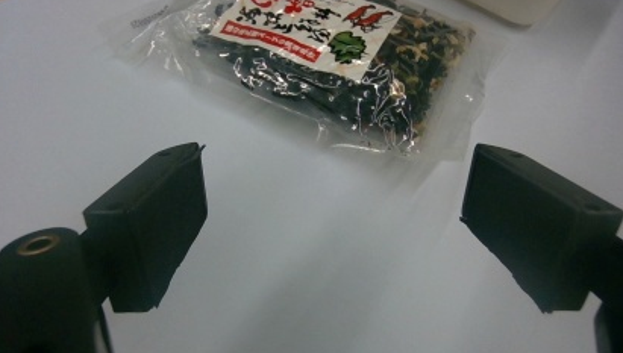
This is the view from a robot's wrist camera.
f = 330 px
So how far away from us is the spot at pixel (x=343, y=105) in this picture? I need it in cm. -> Estimated at 20.9 centimetres.
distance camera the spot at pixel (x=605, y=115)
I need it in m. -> I'd estimate 0.262 metres.
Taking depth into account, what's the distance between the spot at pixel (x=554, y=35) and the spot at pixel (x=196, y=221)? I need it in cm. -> Close to 37.2 centimetres.
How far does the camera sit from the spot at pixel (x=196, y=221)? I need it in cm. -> Roughly 9.3 centimetres from the viewpoint.
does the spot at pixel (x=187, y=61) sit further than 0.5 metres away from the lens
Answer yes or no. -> No
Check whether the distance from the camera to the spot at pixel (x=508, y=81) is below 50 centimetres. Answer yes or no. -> Yes
